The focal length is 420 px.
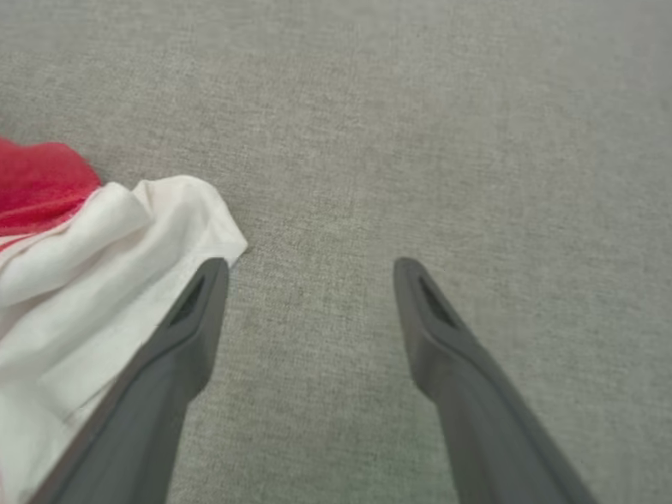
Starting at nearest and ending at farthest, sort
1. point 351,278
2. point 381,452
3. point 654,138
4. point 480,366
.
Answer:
1. point 480,366
2. point 381,452
3. point 351,278
4. point 654,138

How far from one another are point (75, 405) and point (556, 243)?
19.4cm

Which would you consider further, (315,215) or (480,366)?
(315,215)

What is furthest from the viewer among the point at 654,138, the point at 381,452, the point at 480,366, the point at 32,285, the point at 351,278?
the point at 654,138

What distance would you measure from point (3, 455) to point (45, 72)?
6.91 inches

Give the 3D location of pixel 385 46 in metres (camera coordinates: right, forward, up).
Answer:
(0.026, 0.225, 0.111)

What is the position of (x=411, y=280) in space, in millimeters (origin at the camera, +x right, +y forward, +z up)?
(17, 99, -7)

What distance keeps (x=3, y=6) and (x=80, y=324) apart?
208 millimetres

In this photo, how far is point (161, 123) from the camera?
7.27 inches

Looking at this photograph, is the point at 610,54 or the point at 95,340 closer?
the point at 95,340

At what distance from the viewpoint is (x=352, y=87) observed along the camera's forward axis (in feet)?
0.682

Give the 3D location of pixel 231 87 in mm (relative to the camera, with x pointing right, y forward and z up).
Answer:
(-51, 199, 80)

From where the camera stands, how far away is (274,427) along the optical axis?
5.56 inches

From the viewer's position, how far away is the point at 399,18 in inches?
9.44

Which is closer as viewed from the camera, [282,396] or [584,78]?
[282,396]

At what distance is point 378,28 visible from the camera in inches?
9.16

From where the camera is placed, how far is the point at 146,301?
5.65 inches

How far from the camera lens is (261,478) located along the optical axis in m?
0.135

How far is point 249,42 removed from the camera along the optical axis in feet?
0.706

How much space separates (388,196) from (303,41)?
0.104 m

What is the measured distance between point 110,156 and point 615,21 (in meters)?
0.316

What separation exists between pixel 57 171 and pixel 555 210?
0.208 meters

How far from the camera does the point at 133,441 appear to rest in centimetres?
6.2
